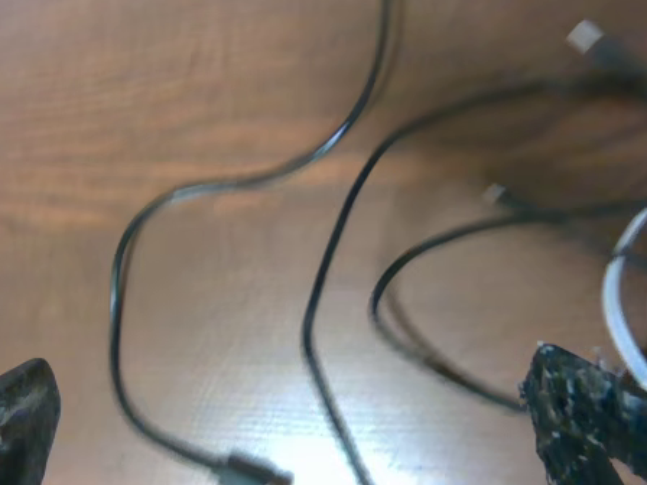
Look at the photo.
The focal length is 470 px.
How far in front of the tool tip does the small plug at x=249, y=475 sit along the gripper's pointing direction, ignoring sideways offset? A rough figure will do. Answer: about 4in
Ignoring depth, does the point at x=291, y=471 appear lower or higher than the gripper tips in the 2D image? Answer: lower
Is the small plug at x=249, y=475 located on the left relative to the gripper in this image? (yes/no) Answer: yes
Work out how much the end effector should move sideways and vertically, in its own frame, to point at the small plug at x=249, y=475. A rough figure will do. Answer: left 1in, then down 6in
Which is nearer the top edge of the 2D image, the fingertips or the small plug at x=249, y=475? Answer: the fingertips
